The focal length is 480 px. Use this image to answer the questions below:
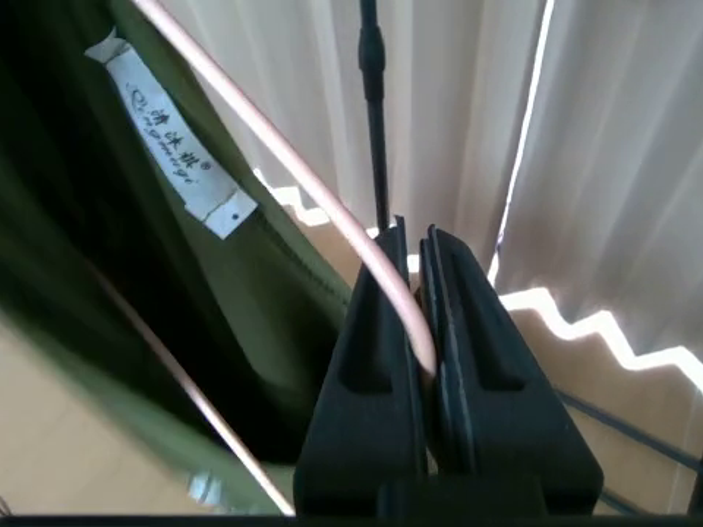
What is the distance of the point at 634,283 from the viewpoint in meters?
0.873

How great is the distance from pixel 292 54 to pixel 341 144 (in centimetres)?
20.0

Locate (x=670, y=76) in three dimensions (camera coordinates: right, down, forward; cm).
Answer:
(40.2, -23.6, 56.4)

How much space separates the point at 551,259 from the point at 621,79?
1.386 feet

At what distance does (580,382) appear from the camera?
3.374ft

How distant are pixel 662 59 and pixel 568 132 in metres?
0.160

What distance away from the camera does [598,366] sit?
1.038 metres

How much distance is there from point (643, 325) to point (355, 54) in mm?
793

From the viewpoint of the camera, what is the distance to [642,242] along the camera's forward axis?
790 millimetres

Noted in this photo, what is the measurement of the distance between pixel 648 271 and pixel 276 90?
2.528ft

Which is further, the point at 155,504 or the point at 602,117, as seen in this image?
the point at 155,504

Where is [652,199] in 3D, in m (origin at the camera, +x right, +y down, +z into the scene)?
(0.479, -0.102, 0.716)

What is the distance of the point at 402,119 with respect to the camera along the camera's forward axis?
2.645ft

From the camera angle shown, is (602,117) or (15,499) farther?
(15,499)

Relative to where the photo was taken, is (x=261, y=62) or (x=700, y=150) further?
(x=261, y=62)

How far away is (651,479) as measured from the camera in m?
0.916

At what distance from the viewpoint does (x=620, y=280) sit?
892 millimetres

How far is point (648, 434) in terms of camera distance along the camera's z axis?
0.953 meters

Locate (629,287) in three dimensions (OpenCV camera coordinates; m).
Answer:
(0.546, 0.047, 0.891)

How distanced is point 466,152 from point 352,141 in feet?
0.769

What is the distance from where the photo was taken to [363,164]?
982 millimetres
